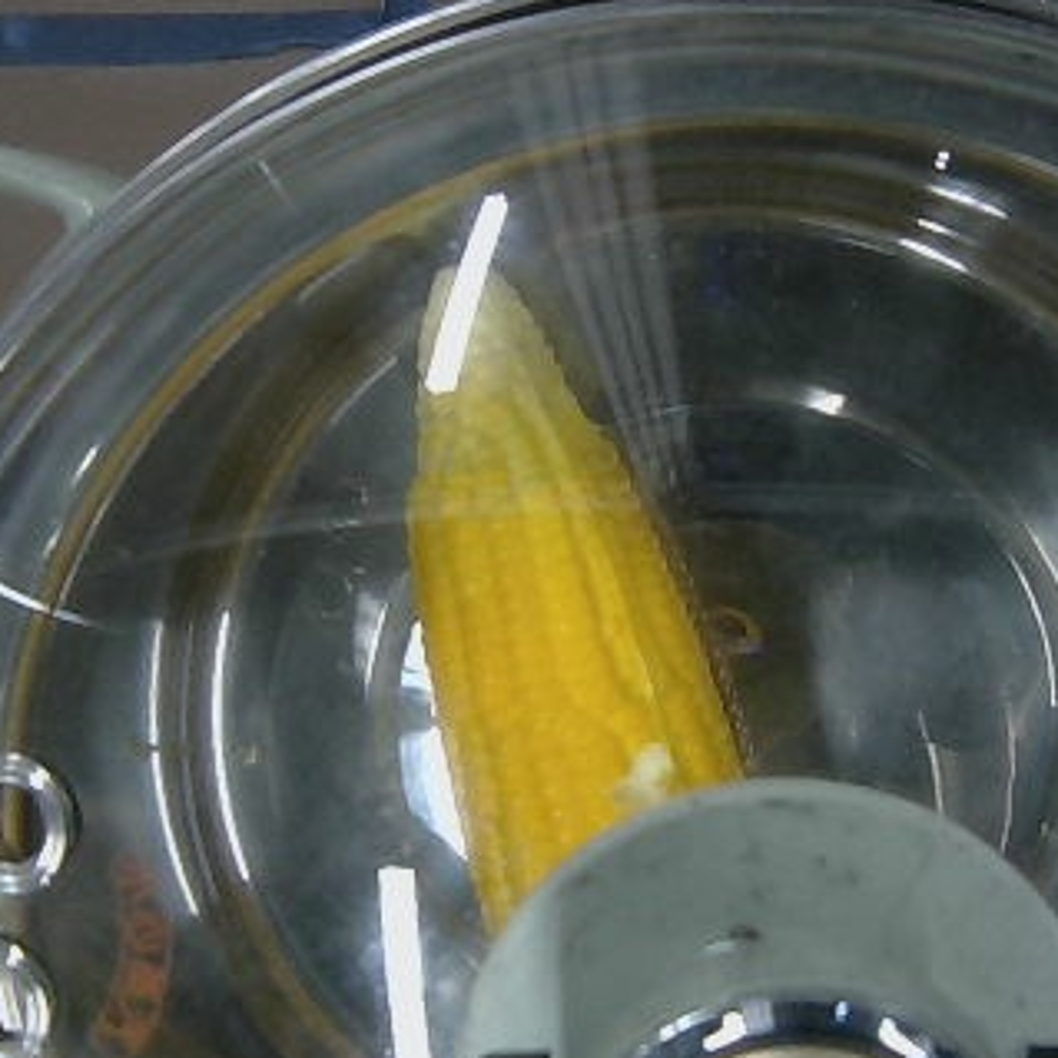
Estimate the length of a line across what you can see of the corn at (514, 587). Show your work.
True size ≈ 4.2 cm
Opposite edges: (419, 619), (661, 538)
Apparent size = sqrt((661 - 419)^2 + (619 - 538)^2) = 255 px
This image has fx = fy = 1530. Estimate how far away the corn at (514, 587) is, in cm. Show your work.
Depth = focal length * true size / apparent size = 1530 * 4.2 / 255 = 25.2 cm
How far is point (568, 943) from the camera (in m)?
0.159
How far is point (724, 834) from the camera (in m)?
0.161
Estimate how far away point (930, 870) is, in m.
0.161
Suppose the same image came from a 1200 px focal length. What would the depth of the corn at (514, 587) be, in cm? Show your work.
Depth = focal length * true size / apparent size = 1200 * 4.2 / 255 = 19.8 cm
